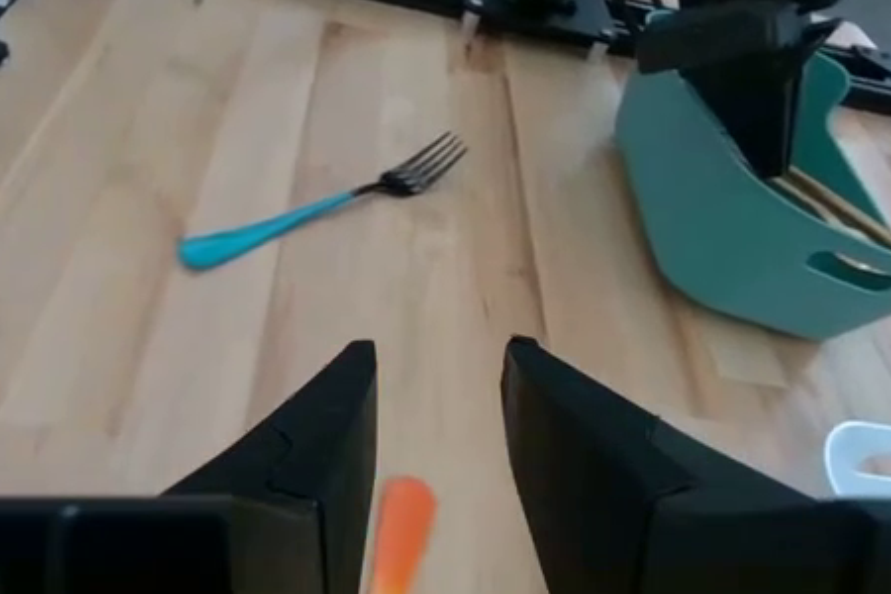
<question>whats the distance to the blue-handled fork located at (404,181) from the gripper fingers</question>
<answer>0.265 m.</answer>
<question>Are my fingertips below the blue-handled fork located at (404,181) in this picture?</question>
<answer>Yes.</answer>
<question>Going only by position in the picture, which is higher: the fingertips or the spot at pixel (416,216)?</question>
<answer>The spot at pixel (416,216).</answer>
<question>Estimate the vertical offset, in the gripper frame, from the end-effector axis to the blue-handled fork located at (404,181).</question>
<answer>Down by 0.035 m.</answer>
